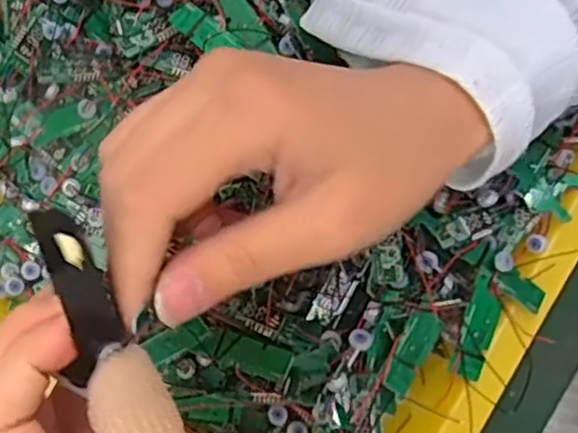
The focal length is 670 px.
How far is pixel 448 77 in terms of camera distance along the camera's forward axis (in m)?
0.21

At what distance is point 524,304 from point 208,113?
7.21 inches

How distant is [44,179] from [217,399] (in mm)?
120

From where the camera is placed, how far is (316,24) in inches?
10.05

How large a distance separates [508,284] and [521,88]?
10.5cm

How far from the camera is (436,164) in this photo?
0.670 ft

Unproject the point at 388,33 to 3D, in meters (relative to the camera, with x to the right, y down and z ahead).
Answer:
(0.033, -0.063, 0.237)

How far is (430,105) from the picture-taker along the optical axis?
0.21 meters

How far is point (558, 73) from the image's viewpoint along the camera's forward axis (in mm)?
228

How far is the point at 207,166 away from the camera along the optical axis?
0.17 m

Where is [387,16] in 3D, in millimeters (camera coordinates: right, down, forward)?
(33, -70, 240)

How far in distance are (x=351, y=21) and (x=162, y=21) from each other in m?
0.08

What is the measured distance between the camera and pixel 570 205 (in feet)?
1.02

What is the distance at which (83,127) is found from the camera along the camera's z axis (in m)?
0.28

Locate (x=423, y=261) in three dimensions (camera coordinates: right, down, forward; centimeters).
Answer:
(5.1, 1.7, 27.7)

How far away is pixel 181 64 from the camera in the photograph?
0.29 m
